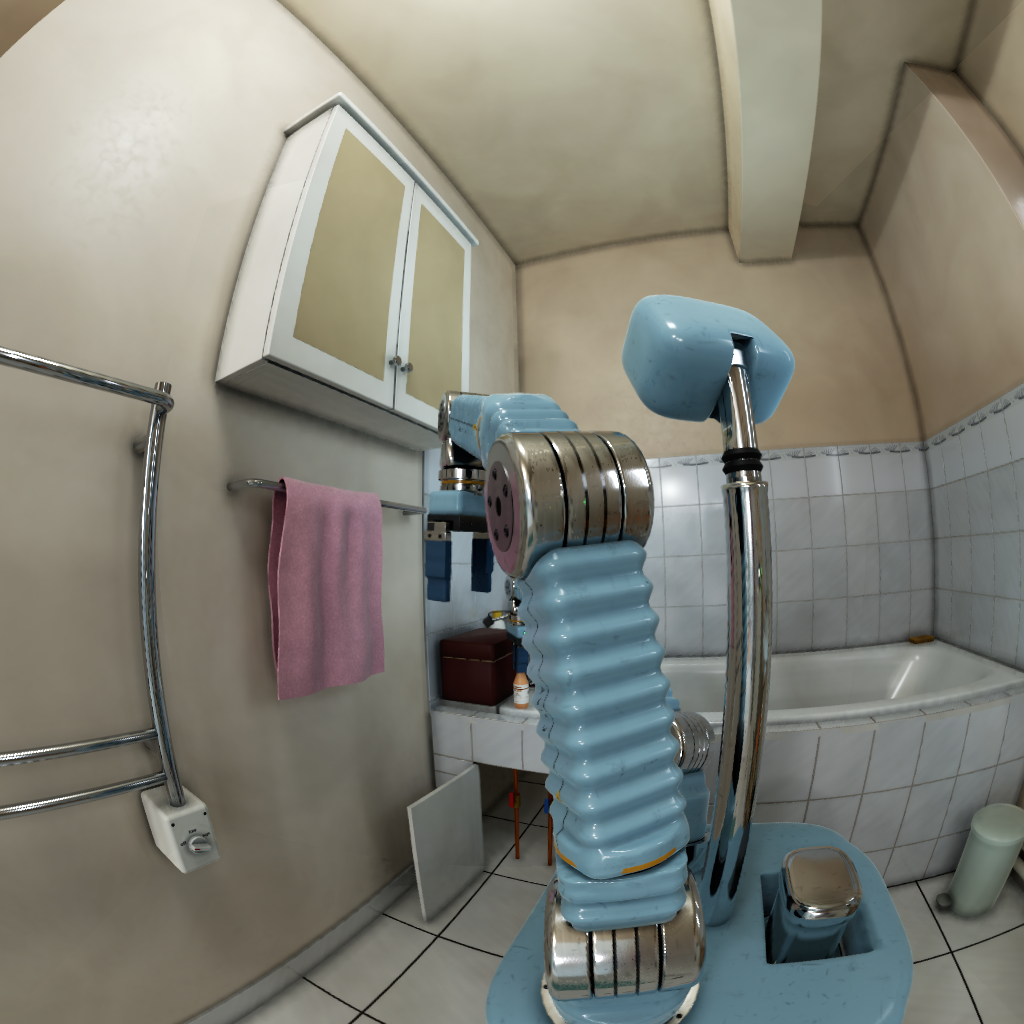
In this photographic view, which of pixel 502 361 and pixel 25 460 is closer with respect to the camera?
pixel 25 460

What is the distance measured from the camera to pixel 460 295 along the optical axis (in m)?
1.185

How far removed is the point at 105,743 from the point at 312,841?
1.860 feet

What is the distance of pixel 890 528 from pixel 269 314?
206.5 cm

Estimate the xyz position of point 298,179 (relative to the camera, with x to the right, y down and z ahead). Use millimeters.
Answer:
(-422, -658, 653)

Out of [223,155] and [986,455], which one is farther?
[986,455]

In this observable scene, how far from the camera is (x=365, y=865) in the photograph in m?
0.856

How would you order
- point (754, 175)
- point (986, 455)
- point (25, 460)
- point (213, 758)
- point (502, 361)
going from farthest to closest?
1. point (502, 361)
2. point (754, 175)
3. point (986, 455)
4. point (213, 758)
5. point (25, 460)

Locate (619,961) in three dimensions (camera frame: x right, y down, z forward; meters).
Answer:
(0.071, 0.297, 0.186)

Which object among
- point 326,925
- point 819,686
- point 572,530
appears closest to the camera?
point 572,530

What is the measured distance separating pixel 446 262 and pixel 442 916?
180.1 cm

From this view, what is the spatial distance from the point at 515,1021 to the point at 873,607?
1807 millimetres

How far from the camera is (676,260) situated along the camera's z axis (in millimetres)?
1784

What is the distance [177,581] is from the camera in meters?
0.582

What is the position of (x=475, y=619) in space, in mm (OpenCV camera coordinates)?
(-124, 367, 1507)

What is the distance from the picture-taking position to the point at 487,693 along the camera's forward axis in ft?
3.900

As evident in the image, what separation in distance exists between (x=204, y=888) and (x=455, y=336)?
139.1 cm

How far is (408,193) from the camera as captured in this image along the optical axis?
93.7 cm

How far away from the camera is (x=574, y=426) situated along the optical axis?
0.346 m

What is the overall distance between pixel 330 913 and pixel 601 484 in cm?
116.9

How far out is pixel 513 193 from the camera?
1574 millimetres

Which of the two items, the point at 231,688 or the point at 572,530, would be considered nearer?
the point at 572,530

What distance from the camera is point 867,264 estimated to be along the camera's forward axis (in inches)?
55.35
